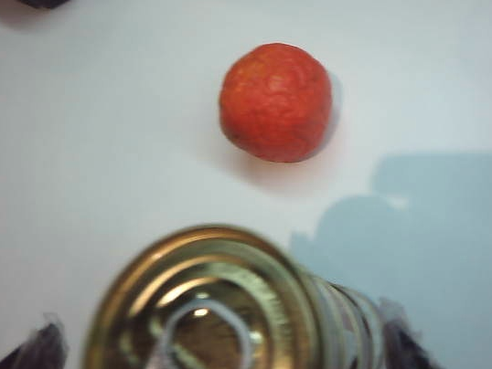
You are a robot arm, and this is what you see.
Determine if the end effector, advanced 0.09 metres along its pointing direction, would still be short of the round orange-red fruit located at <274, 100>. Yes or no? yes
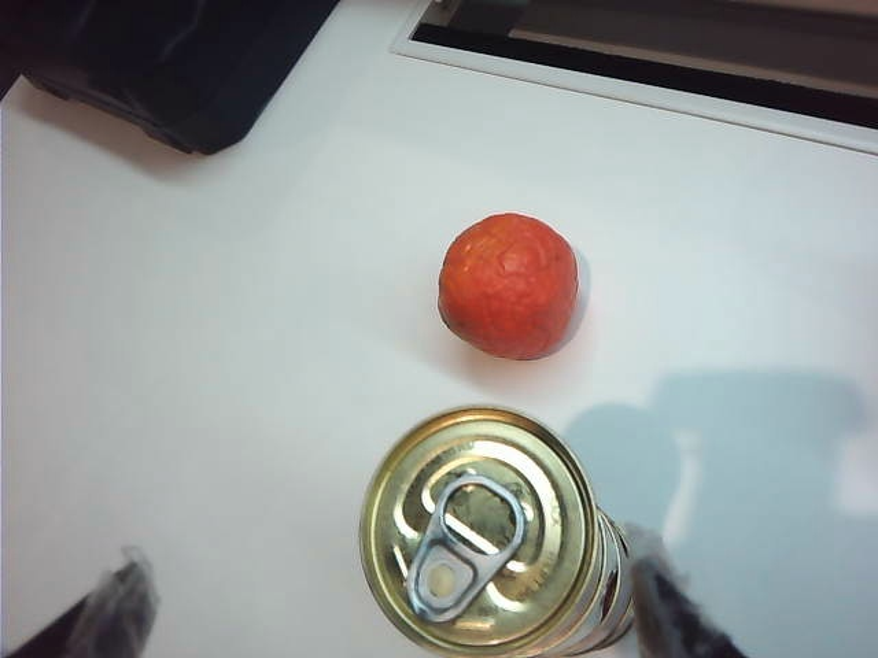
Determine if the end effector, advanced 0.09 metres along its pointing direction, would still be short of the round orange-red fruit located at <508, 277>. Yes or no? yes
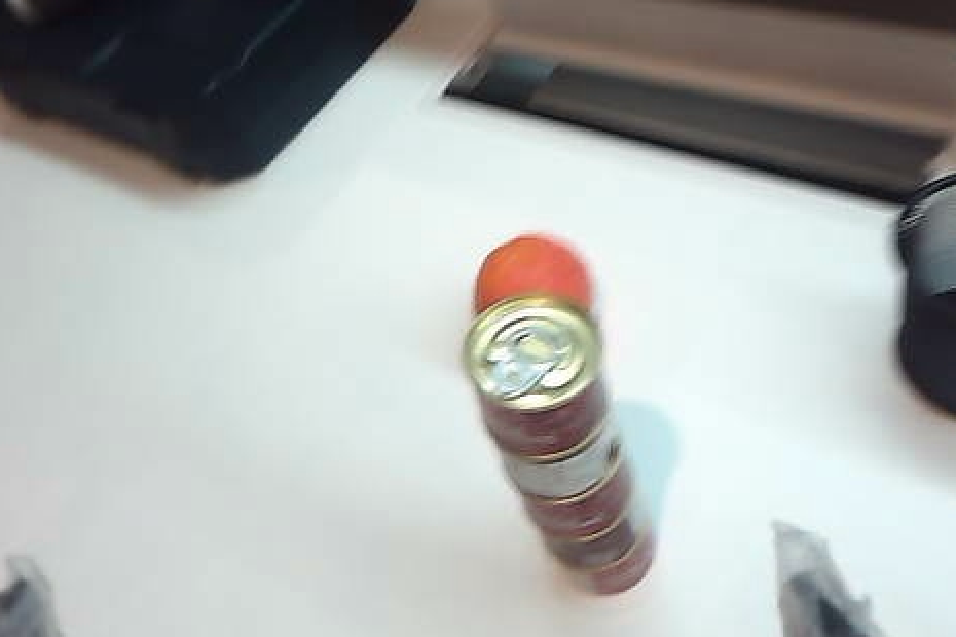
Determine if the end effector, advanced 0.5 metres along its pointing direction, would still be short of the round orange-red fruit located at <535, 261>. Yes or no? no
